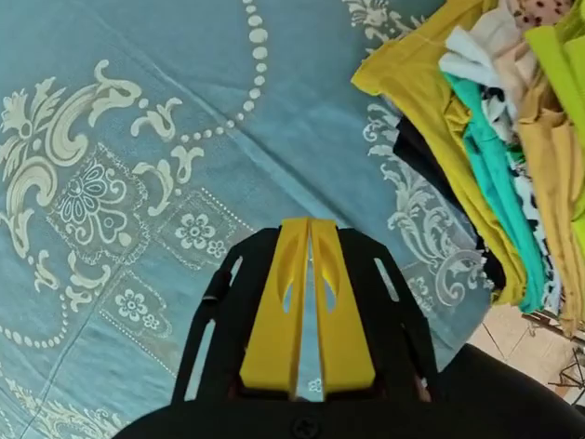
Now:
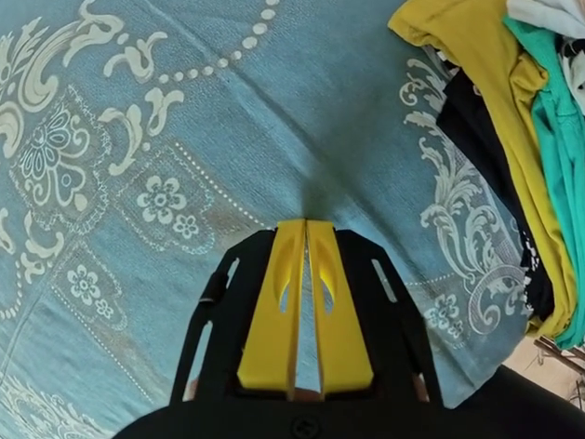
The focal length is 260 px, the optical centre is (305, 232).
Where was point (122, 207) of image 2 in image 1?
[163, 240]
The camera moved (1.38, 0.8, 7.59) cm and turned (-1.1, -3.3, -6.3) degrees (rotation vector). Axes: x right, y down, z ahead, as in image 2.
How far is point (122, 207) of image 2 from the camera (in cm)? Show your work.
Match in image 1: (163, 240)
Lens distortion: too large to triangulate
Depth by eye ~ 17.6 cm
